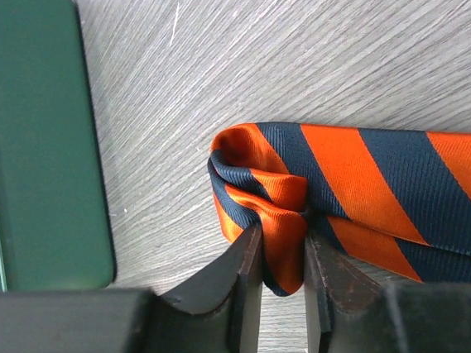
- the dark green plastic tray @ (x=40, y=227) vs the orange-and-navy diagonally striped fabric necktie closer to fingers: orange-and-navy diagonally striped fabric necktie
